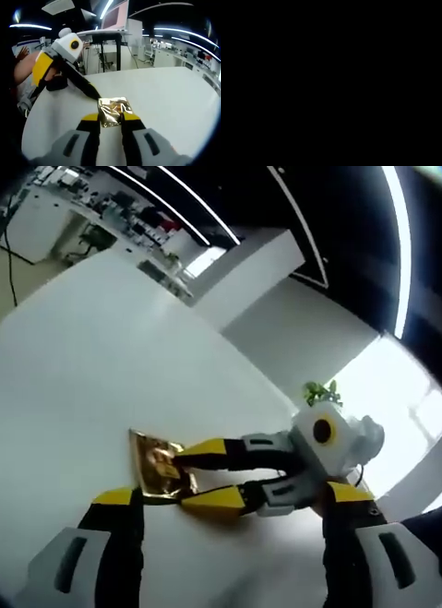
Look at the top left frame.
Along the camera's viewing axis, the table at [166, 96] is fifteen centimetres out.
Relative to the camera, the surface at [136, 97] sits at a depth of sixteen centimetres.
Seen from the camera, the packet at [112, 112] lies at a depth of thirteen centimetres.
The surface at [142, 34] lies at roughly three hundred fifty-nine centimetres from the camera.
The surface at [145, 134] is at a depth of five centimetres.
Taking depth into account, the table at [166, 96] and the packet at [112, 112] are fifteen centimetres apart.
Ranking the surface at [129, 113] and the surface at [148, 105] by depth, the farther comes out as the surface at [148, 105].
